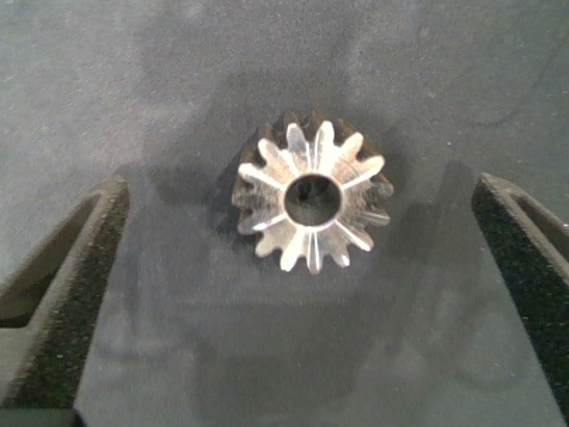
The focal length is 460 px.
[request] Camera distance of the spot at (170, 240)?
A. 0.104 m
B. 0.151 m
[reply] B
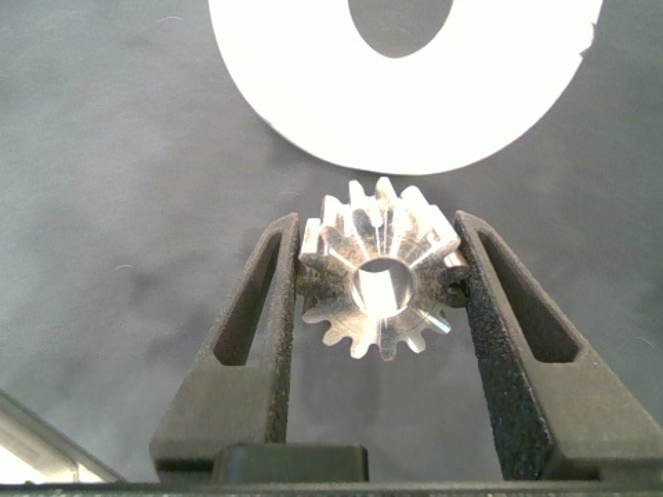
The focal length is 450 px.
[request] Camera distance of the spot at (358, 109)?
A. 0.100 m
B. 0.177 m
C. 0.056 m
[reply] B
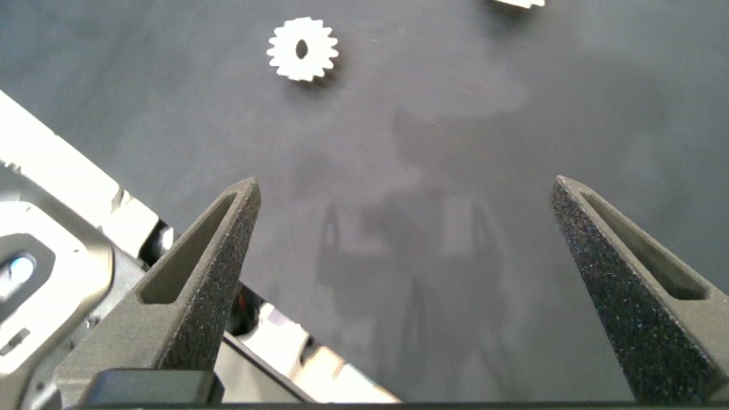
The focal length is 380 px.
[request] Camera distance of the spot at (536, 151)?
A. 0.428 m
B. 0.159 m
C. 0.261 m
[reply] C
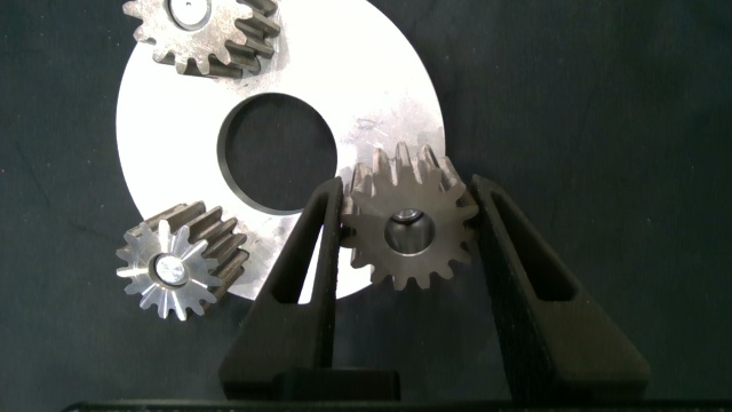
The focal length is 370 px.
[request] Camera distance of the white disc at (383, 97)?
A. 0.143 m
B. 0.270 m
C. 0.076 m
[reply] A
